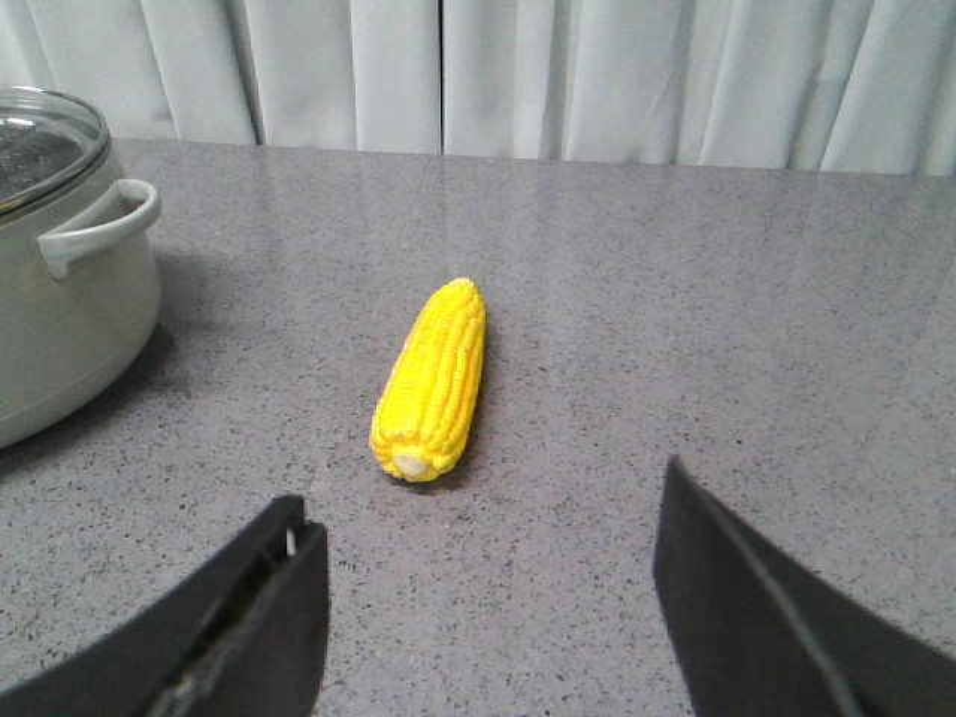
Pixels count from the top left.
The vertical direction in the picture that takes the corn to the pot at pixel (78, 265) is up.
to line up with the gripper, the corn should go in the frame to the right.
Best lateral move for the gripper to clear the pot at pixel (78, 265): right.
